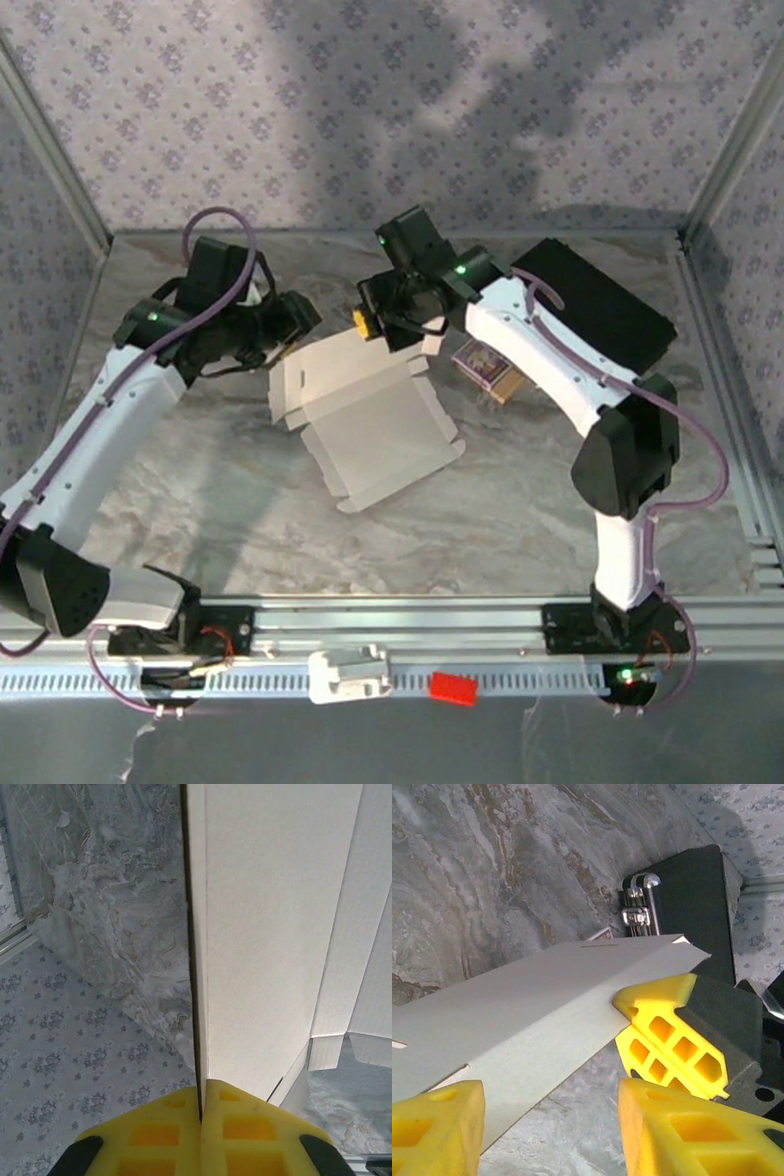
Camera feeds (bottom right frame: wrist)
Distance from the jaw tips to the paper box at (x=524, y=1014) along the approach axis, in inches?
2.5

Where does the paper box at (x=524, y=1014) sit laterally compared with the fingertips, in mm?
left: 12

